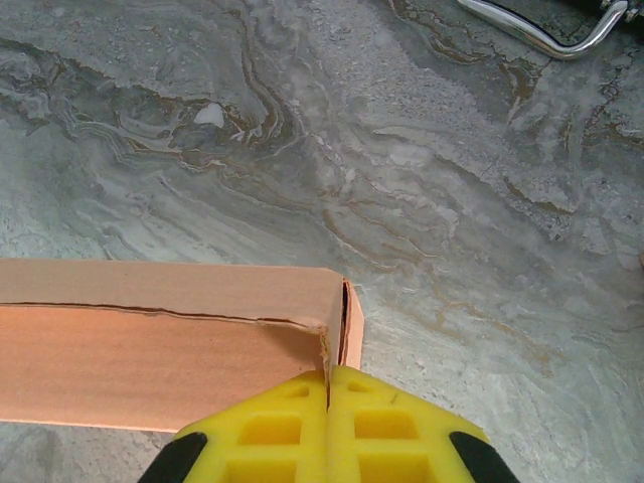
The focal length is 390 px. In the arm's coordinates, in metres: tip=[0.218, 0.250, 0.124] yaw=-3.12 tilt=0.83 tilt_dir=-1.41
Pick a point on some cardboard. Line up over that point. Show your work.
Cardboard: at (113, 344)
Where the gripper would land: (361, 393)
Gap right in the picture ≈ -0.057 m
Gap up in the picture ≈ 0.012 m
Picture right, in the arm's axes = (cos(yaw), sin(yaw)) = (cos(-3.12), sin(-3.12)) = (-1.000, -0.022)
Picture up, in the arm's axes = (-sin(yaw), cos(yaw)) = (0.022, -1.000)
Move = gap right × picture right + gap up × picture up = -0.057 × (-1.000, -0.022) + 0.012 × (0.022, -1.000) = (0.057, -0.011) m
Goal = tip + move = (0.218, 0.250) + (0.057, -0.011) = (0.275, 0.239) m
Distance to move = √(0.057² + (-0.011)²) = 0.058 m
Lined up before moving (within 0.02 m)? 0.058 ≥ 0.02, so no
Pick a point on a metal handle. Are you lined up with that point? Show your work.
Metal handle: at (501, 17)
Where the gripper would land: (361, 393)
Gap right in the picture ≈ 0.103 m
Gap up in the picture ≈ 0.221 m
Picture right, in the arm's axes = (cos(yaw), sin(yaw)) = (cos(-3.12), sin(-3.12)) = (-1.000, -0.022)
Picture up, in the arm's axes = (-sin(yaw), cos(yaw)) = (0.022, -1.000)
Move = gap right × picture right + gap up × picture up = 0.103 × (-1.000, -0.022) + 0.221 × (0.022, -1.000) = (-0.098, -0.223) m
Goal = tip + move = (0.218, 0.250) + (-0.098, -0.223) = (0.120, 0.027) m
Distance to move = √((-0.098)² + (-0.223)²) = 0.244 m
Lined up (within 0.02 m)? 0.244 ≥ 0.02, so no
